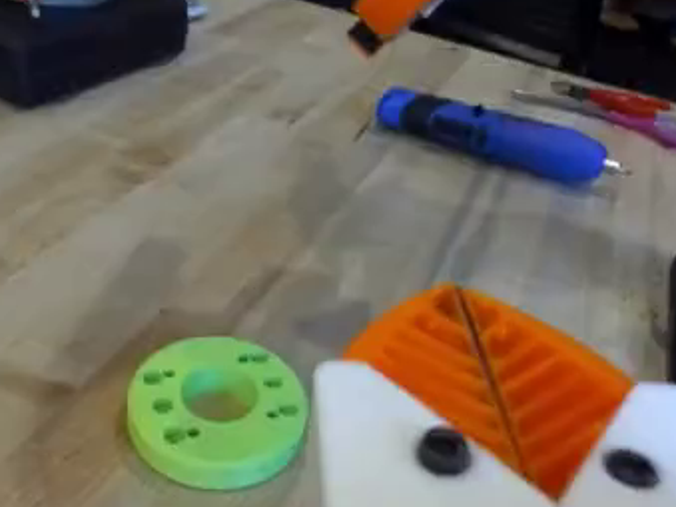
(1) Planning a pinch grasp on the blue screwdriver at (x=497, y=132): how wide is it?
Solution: That'd be about 4.6 centimeters.
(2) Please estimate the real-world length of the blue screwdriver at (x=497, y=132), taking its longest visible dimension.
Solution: It's 20.9 centimeters long.
